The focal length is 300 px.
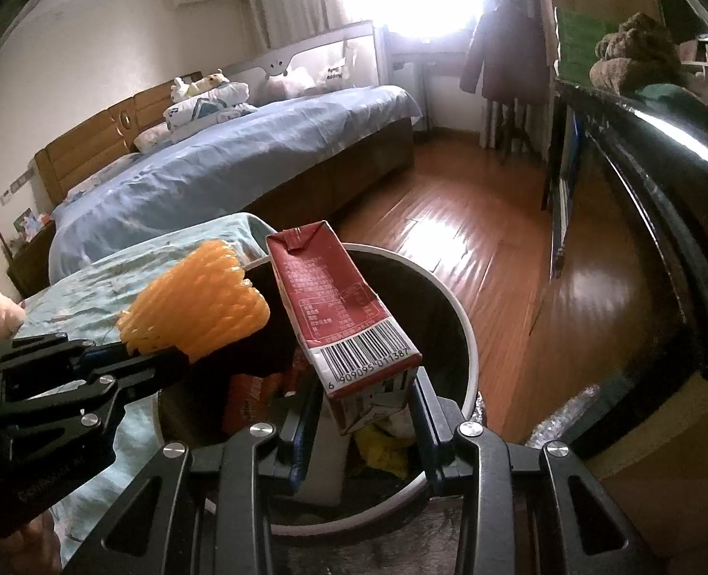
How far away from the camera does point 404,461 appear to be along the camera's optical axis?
0.187m

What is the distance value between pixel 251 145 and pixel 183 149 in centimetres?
21.3

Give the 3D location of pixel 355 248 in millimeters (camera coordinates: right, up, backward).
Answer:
(1, 29, -226)

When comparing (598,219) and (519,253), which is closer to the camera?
(598,219)

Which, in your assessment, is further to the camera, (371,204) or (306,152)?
(371,204)

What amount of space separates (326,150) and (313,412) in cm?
109.9

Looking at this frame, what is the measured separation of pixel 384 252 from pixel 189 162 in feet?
2.381

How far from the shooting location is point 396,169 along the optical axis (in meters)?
1.639

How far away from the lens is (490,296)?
86.2 centimetres

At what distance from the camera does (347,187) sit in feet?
4.181

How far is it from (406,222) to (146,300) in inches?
47.49

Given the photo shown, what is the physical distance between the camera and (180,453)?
63 mm

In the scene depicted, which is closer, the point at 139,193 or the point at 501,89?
the point at 139,193

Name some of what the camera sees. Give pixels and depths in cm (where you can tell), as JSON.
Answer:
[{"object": "wooden headboard", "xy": [84, 148]}, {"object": "red-and-white drink carton", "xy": [341, 313], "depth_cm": 10.6}, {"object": "bed", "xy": [240, 157], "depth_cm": 76.0}, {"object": "glossy wooden floor", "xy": [453, 216], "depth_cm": 124.4}]

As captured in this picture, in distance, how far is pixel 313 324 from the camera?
0.102 meters

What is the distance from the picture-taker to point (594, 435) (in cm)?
10.6

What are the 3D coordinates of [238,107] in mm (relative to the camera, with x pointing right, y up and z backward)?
(-740, 1145, -1546)

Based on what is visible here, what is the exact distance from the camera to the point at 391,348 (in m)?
0.094
